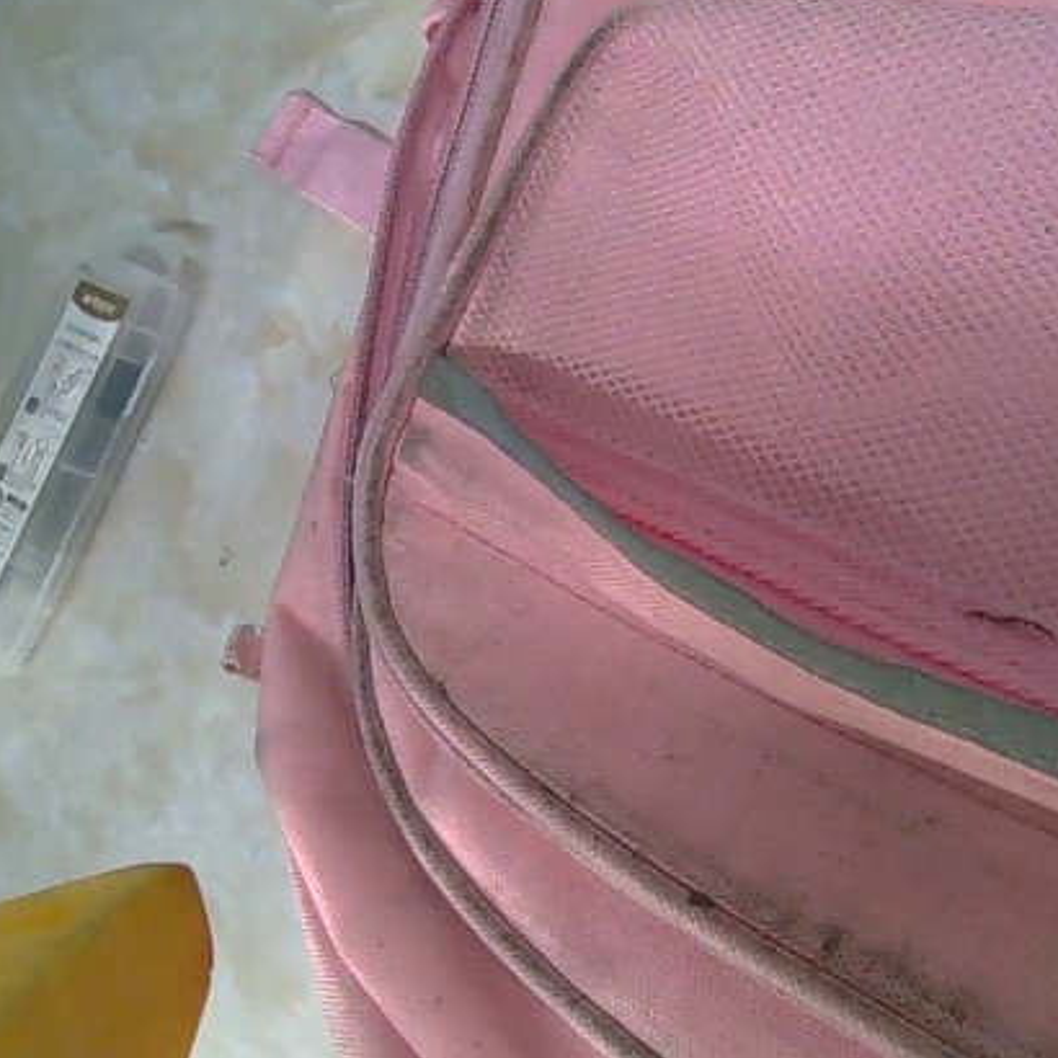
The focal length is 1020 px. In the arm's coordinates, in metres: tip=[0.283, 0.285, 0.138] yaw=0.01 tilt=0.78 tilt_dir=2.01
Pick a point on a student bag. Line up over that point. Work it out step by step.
Student bag: pixel (679, 757)
Spot straight below the gripper: (796, 873)
Gap right in the picture ~ -0.018 m
Gap up in the picture ~ 0.015 m
Picture right, in the arm's axes = (cos(yaw), sin(yaw)) = (cos(0.01), sin(0.01)) = (1.000, 0.010)
Picture up, in the arm's axes = (-sin(yaw), cos(yaw)) = (-0.010, 1.000)
Move = gap right * picture right + gap up * picture up = -0.018 * (1.000, 0.010) + 0.015 * (-0.010, 1.000) = (-0.018, 0.015) m
Target = tip + move = (0.283, 0.285) + (-0.018, 0.015) = (0.265, 0.300) m
Length of the move = sqrt((-0.018)**2 + 0.015**2) = 0.023 m
Lined up to begin with (within 0.02 m)? 0.023 >= 0.02, so no
